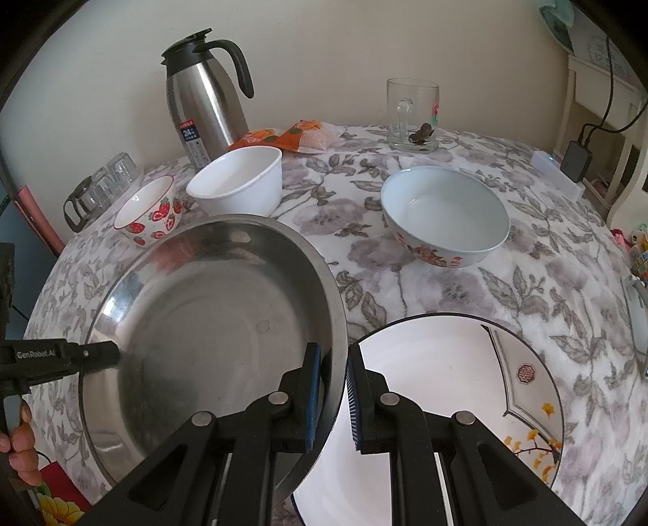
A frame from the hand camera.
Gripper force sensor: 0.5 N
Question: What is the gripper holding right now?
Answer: Nothing, its jaws are empty.

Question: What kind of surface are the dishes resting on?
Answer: They are on a table with a grey and white floral covering.

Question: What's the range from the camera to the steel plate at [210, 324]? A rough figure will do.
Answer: About 18 centimetres.

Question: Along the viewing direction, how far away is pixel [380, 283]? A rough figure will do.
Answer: Pixel [380, 283] sits about 21 centimetres away.

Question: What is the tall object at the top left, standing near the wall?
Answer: A steel jug with a black handle and lid

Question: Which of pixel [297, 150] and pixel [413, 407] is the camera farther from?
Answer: The farther one is pixel [297, 150].

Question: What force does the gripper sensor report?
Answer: 0.5 N

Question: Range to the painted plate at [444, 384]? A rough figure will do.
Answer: I'd say 15 centimetres.

